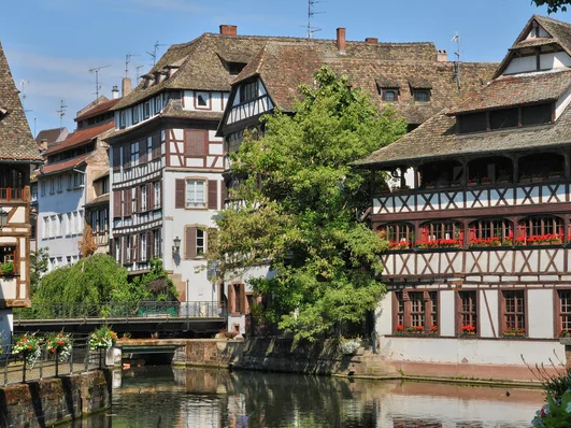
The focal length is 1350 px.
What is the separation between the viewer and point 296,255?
49186 mm

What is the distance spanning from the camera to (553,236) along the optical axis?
4307cm

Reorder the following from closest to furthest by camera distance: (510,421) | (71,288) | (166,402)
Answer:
(510,421), (166,402), (71,288)

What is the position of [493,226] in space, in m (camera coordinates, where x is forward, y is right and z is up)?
(45.03, 6.92, -0.41)

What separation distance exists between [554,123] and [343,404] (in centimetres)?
1252

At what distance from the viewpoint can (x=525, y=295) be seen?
43.7m

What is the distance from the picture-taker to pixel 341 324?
49.2 meters

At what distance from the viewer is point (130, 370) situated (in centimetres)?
5560

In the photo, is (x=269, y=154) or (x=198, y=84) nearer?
(x=269, y=154)

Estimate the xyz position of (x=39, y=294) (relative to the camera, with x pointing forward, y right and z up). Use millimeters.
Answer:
(68377, -12434, -4045)

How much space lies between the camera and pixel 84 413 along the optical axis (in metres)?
34.2

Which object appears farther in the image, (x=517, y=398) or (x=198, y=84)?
(x=198, y=84)

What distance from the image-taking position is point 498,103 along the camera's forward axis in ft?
150

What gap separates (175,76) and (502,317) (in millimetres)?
30590

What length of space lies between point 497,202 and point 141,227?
31.6 meters

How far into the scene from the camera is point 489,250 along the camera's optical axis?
1764 inches

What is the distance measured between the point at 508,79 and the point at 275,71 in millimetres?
14588

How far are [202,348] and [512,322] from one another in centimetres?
1702

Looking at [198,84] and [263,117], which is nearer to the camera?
[263,117]

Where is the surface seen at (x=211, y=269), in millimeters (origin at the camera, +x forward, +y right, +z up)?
(63600, -3489, -2604)

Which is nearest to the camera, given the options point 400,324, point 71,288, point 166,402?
point 166,402

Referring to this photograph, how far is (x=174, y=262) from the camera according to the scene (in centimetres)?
6893

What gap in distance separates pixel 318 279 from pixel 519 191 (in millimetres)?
8536
